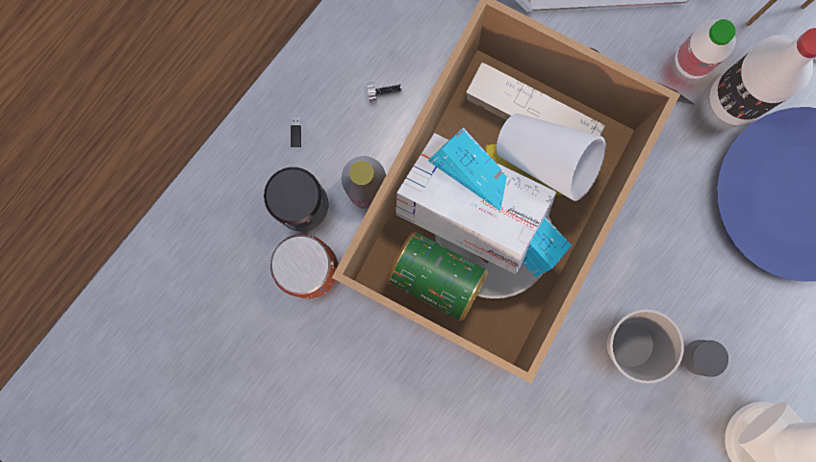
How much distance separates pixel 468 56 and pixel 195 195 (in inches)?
16.47

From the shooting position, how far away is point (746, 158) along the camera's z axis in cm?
148.9

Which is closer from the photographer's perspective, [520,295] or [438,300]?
[438,300]

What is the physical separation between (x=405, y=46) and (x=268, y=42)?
0.720 m

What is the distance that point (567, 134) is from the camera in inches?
51.46

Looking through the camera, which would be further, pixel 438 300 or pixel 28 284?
pixel 28 284

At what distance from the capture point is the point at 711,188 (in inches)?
59.01

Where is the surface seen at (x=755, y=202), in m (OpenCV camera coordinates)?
(0.472, -0.039, 1.492)

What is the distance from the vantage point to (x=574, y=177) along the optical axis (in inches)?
53.50

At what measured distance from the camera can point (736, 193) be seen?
1.486 meters

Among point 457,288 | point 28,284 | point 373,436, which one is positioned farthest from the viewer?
point 28,284

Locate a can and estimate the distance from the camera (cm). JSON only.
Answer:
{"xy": [437, 275], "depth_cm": 136.4}

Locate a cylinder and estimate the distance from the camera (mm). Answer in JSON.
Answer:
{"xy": [705, 358], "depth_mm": 1426}

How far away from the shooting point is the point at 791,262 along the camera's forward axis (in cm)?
147.5

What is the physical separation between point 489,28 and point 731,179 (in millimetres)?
394

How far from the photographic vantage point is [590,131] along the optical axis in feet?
4.618

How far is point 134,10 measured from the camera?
2188mm

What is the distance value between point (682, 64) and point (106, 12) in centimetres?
121.6

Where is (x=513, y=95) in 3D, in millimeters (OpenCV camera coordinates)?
(136, -174, 1414)
